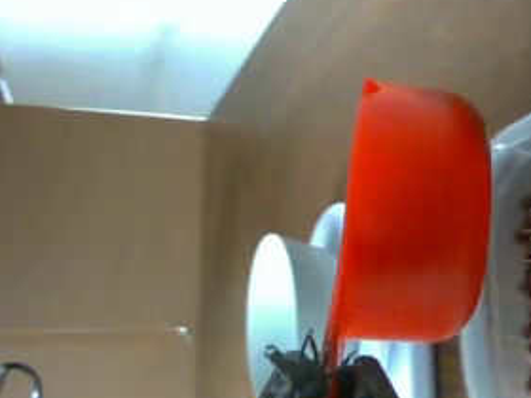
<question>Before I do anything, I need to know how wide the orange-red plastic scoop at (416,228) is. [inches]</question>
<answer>I'd put it at 1.2 inches.</answer>
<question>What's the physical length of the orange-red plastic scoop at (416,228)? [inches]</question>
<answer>Best guess, 2.1 inches.</answer>
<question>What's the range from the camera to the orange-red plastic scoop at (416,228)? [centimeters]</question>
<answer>12.3 centimeters, roughly.</answer>
